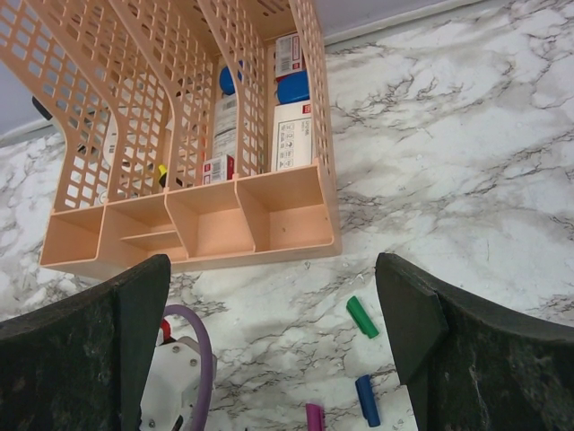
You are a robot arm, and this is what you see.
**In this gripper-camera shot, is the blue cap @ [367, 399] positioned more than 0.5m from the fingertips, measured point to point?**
no

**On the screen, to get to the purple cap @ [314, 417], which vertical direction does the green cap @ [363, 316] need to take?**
down

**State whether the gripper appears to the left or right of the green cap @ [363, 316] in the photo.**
left

